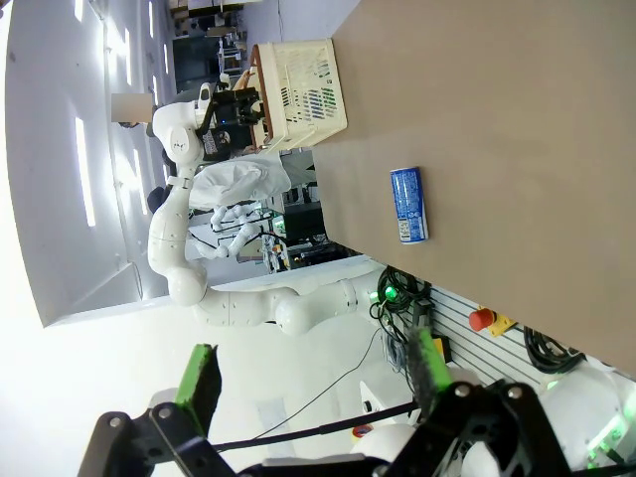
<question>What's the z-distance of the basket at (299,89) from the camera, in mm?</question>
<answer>Close to 847 mm.</answer>
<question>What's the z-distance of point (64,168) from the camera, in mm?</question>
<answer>Close to 2271 mm.</answer>
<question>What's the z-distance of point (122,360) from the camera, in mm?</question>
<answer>Close to 1691 mm.</answer>
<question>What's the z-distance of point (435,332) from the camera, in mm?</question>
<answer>Close to 944 mm.</answer>
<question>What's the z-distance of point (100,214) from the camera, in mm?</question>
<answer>Close to 2874 mm.</answer>
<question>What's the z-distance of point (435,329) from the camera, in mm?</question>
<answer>Close to 942 mm.</answer>
